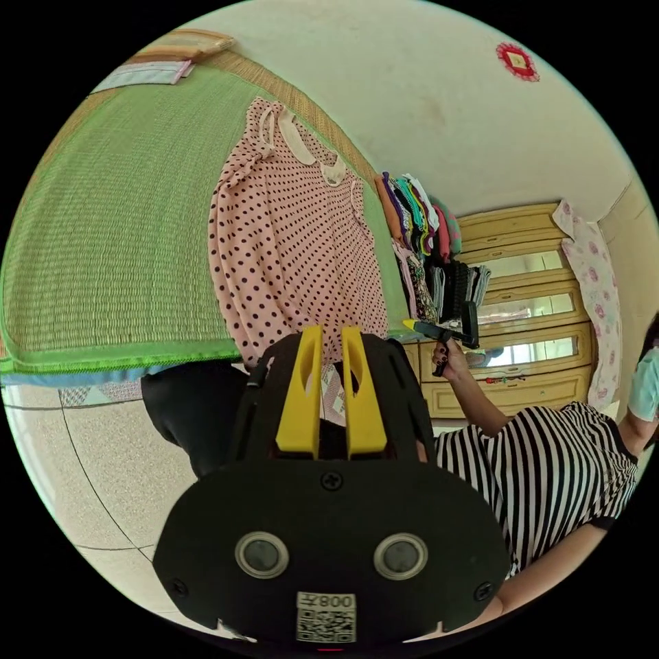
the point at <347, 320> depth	56.4 cm.
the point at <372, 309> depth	74.6 cm.
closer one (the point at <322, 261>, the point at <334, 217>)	The point at <322, 261>.
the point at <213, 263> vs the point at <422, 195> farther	The point at <422, 195>.
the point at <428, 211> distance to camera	110.9 cm.
